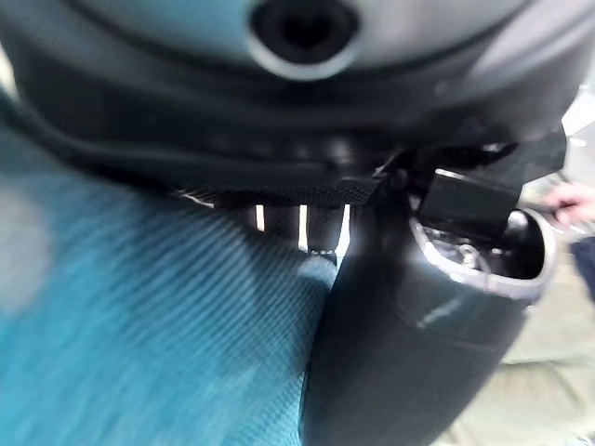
Could you check which is nearer to the camera, pixel (x=308, y=16) or pixel (x=363, y=234)? Answer in a sentence. For pixel (x=308, y=16) versus pixel (x=363, y=234), closer to the camera is pixel (x=308, y=16).
I need to know if pixel (x=75, y=194) is closer than 2 inches to the camera. Yes or no? no
Tell me if pixel (x=210, y=140) is beyond 4 inches from the camera. Yes or no? no
the depth at pixel (x=85, y=209) in inches? No need to be exact. Answer in a sentence. The range from the camera to pixel (x=85, y=209) is 3 inches.
